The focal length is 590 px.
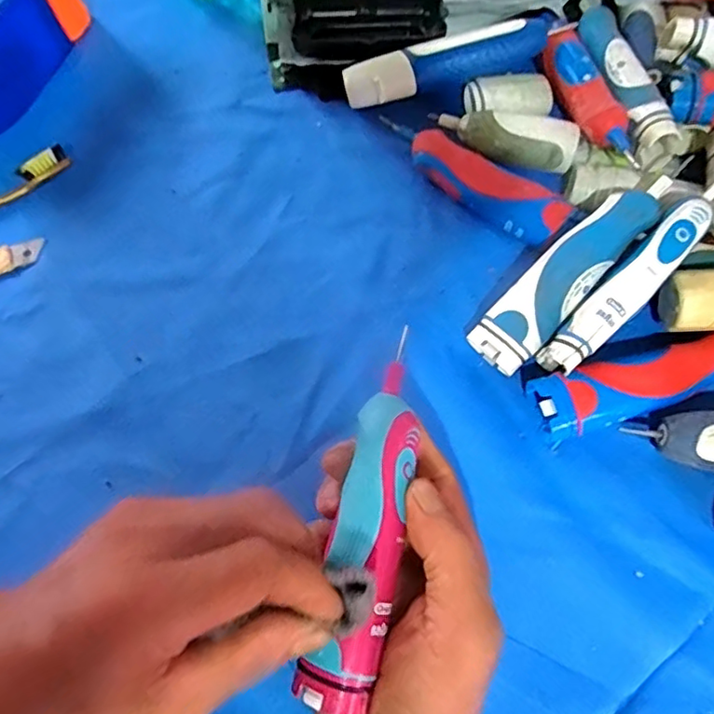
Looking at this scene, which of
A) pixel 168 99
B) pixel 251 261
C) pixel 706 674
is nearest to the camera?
pixel 706 674

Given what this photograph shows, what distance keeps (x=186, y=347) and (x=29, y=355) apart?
0.09 meters

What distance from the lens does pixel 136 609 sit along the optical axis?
0.19 metres

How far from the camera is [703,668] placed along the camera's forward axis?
0.29 m

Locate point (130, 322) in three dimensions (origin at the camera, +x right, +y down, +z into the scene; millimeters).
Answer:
(-141, -22, 370)

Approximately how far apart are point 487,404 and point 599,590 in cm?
11.3

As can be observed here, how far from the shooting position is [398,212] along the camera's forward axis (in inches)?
15.74

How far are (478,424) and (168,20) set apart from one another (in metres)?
0.39

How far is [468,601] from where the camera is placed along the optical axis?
0.23m

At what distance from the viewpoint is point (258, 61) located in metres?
0.45

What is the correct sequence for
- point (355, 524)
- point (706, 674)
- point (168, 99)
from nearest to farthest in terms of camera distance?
point (355, 524) → point (706, 674) → point (168, 99)

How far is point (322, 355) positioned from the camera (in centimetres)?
35.9

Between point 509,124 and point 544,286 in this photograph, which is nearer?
point 544,286

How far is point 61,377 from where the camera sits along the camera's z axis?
0.35 meters

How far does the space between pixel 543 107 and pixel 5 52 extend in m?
0.36

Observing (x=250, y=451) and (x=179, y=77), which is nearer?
(x=250, y=451)

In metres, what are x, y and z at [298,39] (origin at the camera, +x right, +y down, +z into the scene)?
(-0.042, -0.228, 0.426)

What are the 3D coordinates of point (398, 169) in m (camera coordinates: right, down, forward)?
(0.029, -0.130, 0.411)

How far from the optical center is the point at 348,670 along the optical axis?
238mm

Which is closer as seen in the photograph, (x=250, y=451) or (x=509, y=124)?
(x=250, y=451)

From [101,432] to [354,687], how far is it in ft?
0.65

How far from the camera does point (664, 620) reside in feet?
0.99

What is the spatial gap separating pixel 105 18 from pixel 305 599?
0.46 metres
